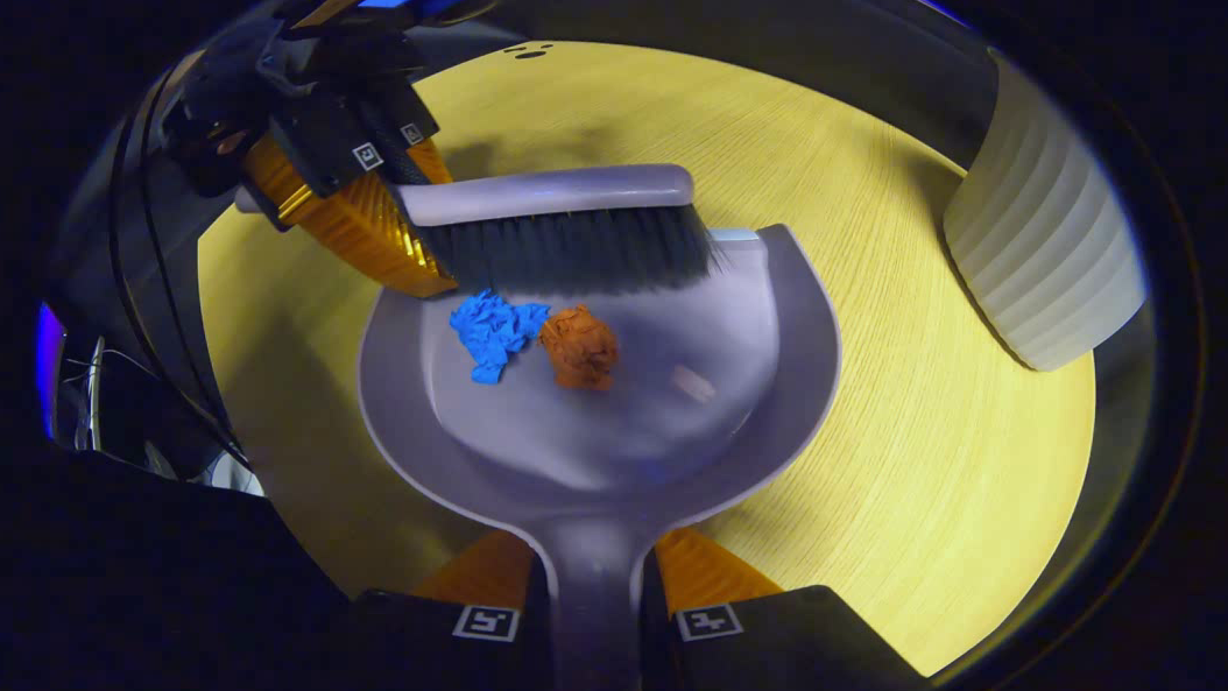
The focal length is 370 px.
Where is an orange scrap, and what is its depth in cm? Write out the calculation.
Pixel: (579, 346)
Edge pixels: (552, 364), (615, 335)
Apparent size = sqrt((615 - 552)**2 + (364 - 335)**2) = 69 px
Physical size ~ 3.2 cm
Depth = focal length * physical size / apparent size = 370 * 3.2 / 69 = 17.2 cm
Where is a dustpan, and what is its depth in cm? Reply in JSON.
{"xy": [661, 414], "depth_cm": 15.7}
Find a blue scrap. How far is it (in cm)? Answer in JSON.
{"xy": [492, 332], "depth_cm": 17.1}
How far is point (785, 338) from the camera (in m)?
0.15
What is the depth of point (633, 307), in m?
0.17
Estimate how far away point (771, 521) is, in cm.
14.6
